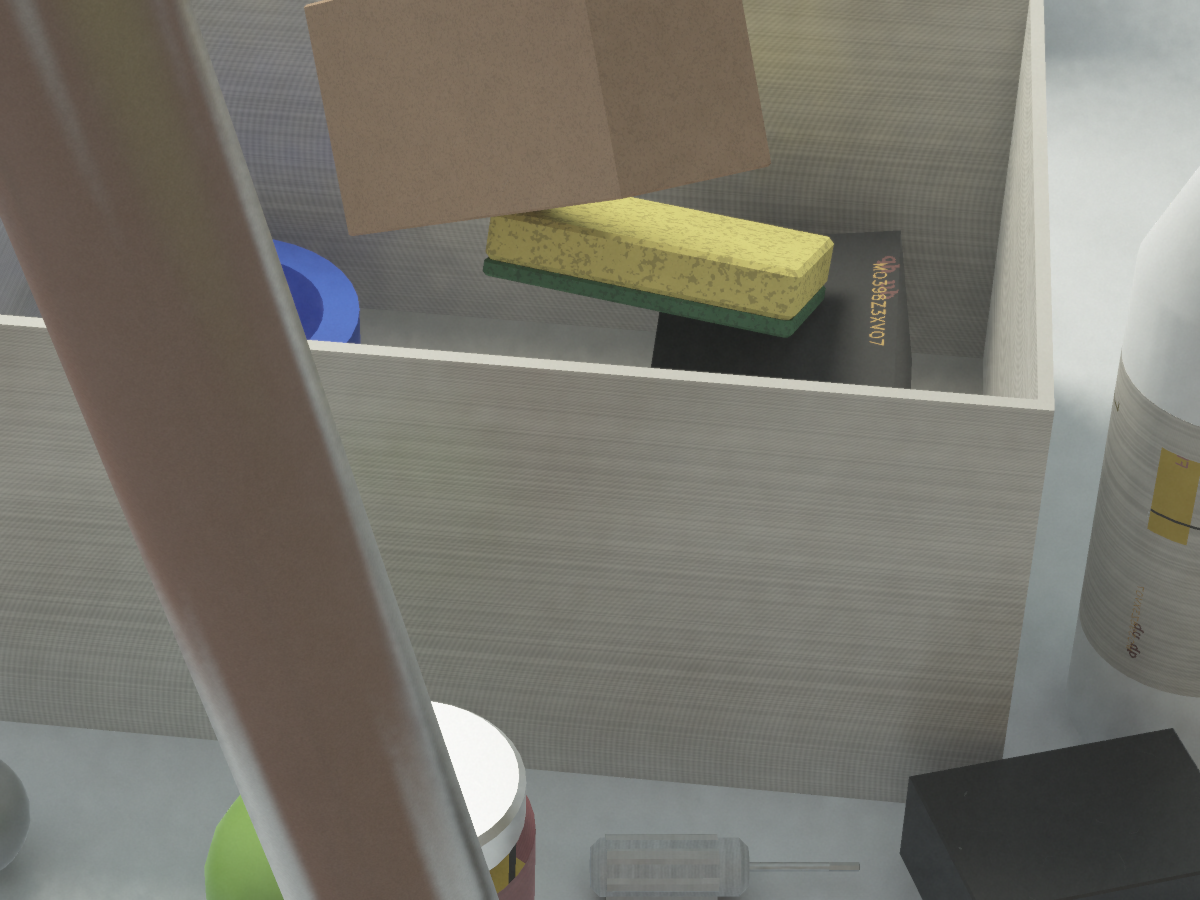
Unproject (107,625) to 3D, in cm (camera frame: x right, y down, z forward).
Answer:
(-16.4, 5.9, 99.3)

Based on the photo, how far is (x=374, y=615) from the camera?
24.55 inches

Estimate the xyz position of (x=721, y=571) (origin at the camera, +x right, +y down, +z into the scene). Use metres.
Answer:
(0.039, 0.039, 0.951)

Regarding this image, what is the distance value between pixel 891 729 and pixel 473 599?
0.145 m

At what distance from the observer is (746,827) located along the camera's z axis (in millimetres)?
995

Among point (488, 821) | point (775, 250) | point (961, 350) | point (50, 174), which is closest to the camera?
point (50, 174)

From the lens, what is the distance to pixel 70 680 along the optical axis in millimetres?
1011

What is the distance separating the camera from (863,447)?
0.915 m

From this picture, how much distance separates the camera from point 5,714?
102.4 centimetres

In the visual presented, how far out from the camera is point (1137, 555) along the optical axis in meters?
0.970

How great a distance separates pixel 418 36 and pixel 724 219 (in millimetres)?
158

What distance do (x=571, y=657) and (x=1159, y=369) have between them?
0.213m

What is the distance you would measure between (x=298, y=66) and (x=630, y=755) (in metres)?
0.317

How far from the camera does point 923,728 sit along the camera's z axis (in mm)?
984

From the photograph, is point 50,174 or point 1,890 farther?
point 1,890

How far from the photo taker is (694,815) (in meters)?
0.998

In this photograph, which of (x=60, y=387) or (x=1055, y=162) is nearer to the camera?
(x=60, y=387)
